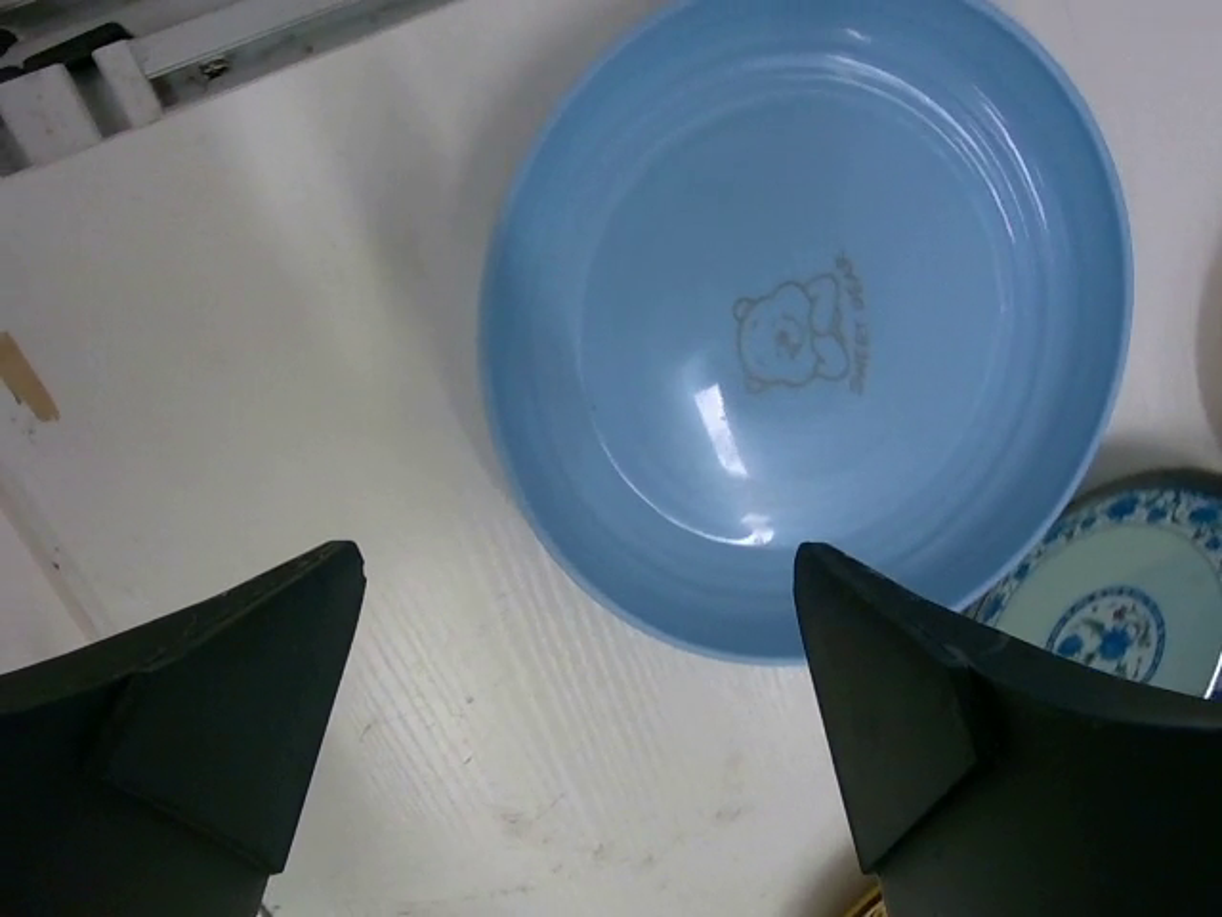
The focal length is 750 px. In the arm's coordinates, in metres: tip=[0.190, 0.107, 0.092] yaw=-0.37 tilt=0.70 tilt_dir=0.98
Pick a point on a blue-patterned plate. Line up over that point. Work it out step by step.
Blue-patterned plate: pixel (1117, 593)
Spot straight below the gripper: (548, 464)
Error right in the picture ≈ 0.214 m
Error up in the picture ≈ -0.060 m
Picture right, in the arm's axes = (cos(yaw), sin(yaw)) = (cos(-0.37), sin(-0.37)) = (0.932, -0.362)
Picture up, in the arm's axes = (-sin(yaw), cos(yaw)) = (0.362, 0.932)
Move = error right * picture right + error up * picture up = 0.214 * (0.932, -0.362) + (-0.060) * (0.362, 0.932) = (0.178, -0.133) m
Target = tip + move = (0.190, 0.107) + (0.178, -0.133) = (0.368, -0.026) m
Length of the move = sqrt(0.178^2 + (-0.133)^2) = 0.222 m
Lined up already (within 0.02 m)? 0.222 >= 0.02, so no
